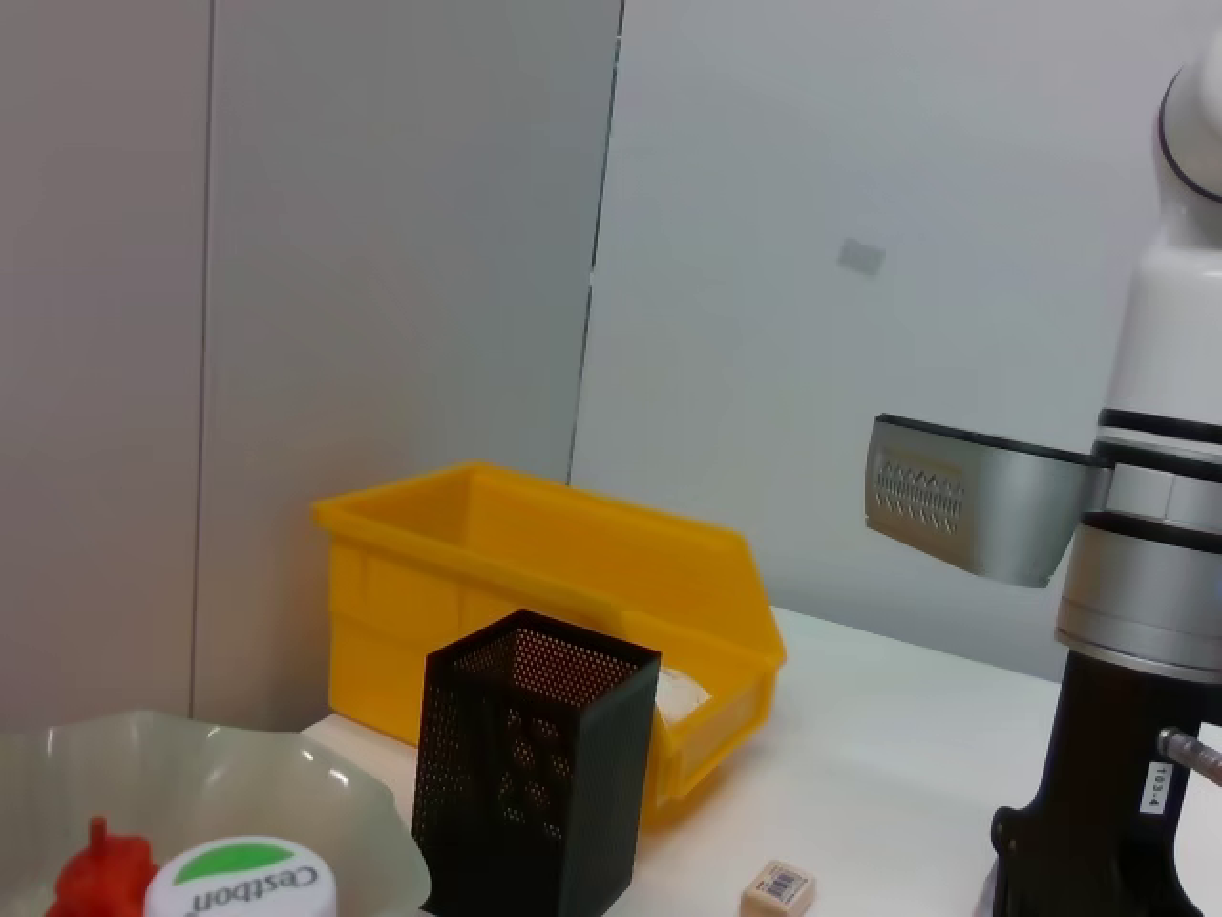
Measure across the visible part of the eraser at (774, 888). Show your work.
Real span ≈ 3.0 cm
Opposite edges: (747, 888), (814, 888)
Span in the image = 814 - 747 = 67 px
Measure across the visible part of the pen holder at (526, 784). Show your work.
Real span ≈ 9.5 cm
Opposite edges: (418, 757), (644, 778)
Span in the image = √((644 - 418)² + (778 - 757)²) = 227 px
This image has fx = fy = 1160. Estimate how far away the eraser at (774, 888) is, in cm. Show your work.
Distance from the camera = focal length × real span / span in the image = 1160 × 3.0 / 67 = 51.9 cm
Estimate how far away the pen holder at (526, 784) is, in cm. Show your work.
Distance from the camera = focal length × real span / span in the image = 1160 × 9.5 / 227 = 48.5 cm
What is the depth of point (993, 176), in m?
0.802
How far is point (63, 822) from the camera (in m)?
0.466
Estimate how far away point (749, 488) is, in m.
0.905
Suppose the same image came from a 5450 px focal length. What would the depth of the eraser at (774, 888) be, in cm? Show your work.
Distance from the camera = focal length × real span / span in the image = 5450 × 3.0 / 67 = 244.0 cm
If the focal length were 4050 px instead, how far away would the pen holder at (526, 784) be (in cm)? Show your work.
Distance from the camera = focal length × real span / span in the image = 4050 × 9.5 / 227 = 169.5 cm
